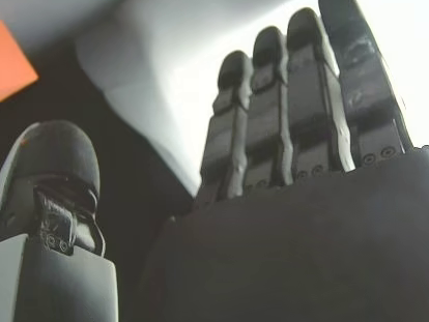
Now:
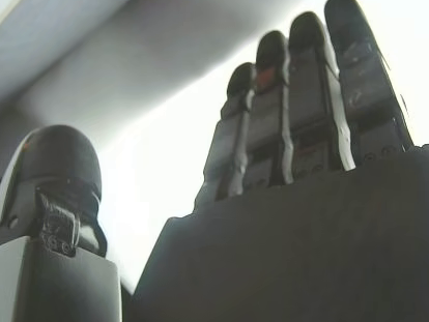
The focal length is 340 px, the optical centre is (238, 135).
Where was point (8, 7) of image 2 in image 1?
out of view
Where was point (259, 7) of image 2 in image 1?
out of view
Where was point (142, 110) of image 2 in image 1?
[242, 22]
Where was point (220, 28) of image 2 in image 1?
out of view
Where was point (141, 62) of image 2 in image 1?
out of view
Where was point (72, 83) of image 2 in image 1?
out of view
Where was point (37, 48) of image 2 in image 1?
out of view
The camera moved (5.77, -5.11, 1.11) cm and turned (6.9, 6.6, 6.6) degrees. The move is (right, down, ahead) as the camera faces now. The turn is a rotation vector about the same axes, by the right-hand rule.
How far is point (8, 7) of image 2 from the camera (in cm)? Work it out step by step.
Same point in image 1: out of view, so can't triangulate
Estimated depth ≈ 20.2 cm
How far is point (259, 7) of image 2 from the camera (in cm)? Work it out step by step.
Same point in image 1: out of view, so can't triangulate
Estimated depth ≈ 32.2 cm
